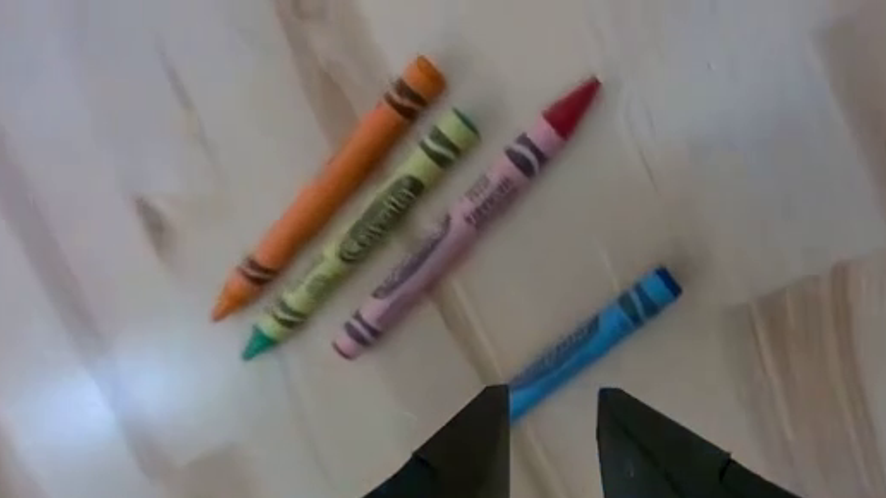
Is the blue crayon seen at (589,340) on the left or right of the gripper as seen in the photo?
right
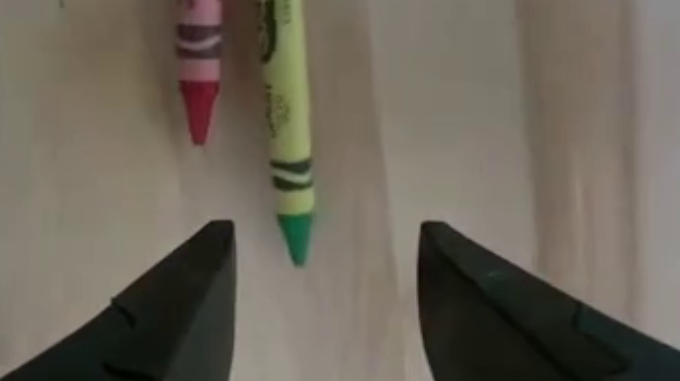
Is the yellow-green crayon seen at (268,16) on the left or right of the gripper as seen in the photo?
left
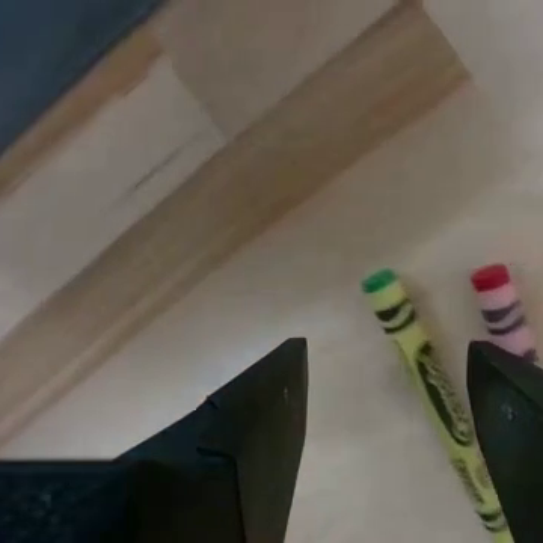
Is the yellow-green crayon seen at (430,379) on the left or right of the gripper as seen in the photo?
right
